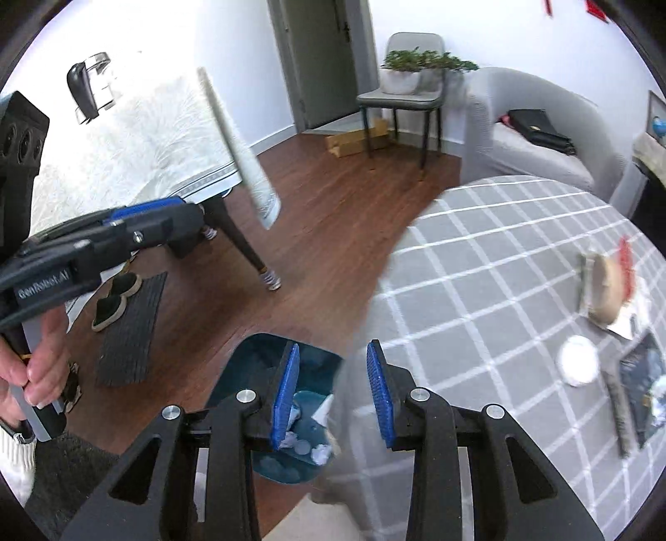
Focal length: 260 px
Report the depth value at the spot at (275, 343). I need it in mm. 439
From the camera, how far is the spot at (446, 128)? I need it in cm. 128.4
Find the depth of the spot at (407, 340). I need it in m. 0.136
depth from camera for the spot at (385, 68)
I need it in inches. 36.4
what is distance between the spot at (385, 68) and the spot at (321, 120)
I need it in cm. 133.5
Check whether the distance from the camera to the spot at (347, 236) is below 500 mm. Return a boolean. False
